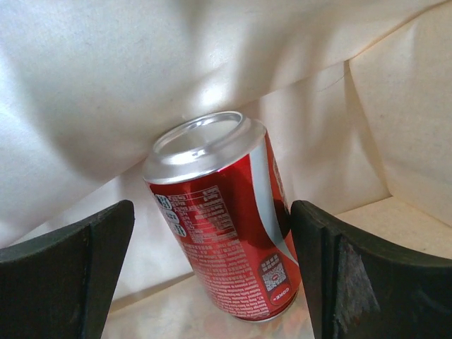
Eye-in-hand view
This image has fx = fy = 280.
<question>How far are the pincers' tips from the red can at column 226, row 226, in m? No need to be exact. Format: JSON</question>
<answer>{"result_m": 0.03}</answer>
